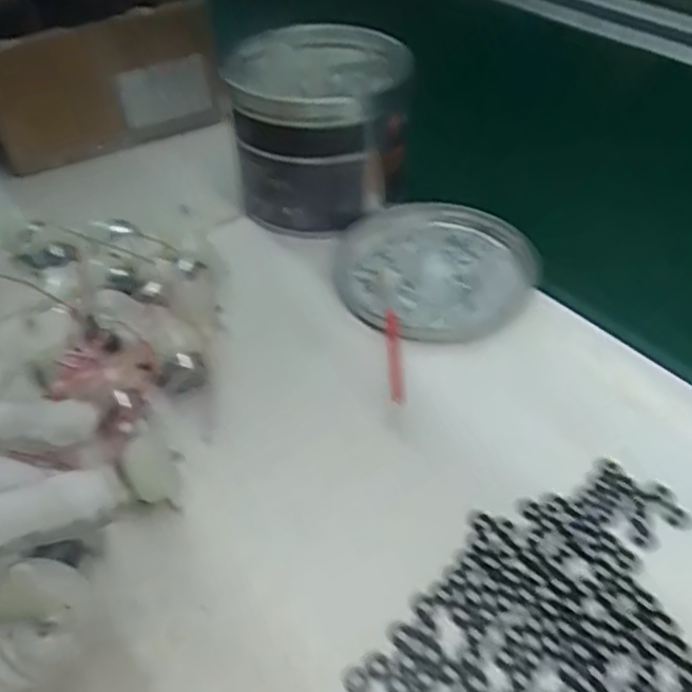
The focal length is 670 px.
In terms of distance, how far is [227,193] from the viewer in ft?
2.259

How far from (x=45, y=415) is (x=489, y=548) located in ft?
0.656

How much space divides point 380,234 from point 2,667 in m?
0.345

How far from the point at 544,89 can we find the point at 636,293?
28.6cm

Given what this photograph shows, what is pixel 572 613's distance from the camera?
28.7cm

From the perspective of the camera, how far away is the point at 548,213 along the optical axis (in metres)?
0.786

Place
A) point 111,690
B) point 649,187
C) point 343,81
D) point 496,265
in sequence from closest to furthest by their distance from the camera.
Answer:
point 111,690 < point 496,265 < point 343,81 < point 649,187

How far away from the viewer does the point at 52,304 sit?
0.399m

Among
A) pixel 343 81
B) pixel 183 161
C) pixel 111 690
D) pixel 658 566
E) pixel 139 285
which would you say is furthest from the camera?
pixel 183 161

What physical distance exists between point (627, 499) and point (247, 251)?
0.283 m

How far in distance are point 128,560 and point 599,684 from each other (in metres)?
0.206

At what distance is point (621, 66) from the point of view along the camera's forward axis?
2.373ft

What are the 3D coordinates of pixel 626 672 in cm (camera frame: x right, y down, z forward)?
(11.3, 13.1, 26.9)

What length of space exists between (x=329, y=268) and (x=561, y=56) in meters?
0.407

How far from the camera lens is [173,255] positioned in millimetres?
418

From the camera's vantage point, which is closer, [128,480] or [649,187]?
[128,480]

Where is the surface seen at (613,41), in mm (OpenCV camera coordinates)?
(280, -318, 700)

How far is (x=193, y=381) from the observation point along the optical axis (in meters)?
0.376

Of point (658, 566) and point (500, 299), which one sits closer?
point (658, 566)

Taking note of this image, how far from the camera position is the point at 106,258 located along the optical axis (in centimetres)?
41.9

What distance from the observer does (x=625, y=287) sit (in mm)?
834

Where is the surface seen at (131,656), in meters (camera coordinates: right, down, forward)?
(-0.089, 0.128, 0.276)

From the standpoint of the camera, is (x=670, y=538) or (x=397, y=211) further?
(x=397, y=211)
